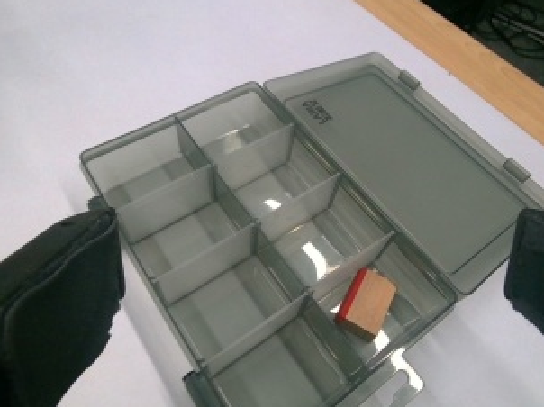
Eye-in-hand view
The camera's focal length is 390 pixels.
Operator: If a tape measure were stretched from the lid to the small wooden block near (364, 305), which way would it unroll in the image, left or right?
Robot: left
Operator: Packing a shelf left to right in the order shown in the photo, does the small wooden block near (364, 305) go in after or before the lid?
Robot: before
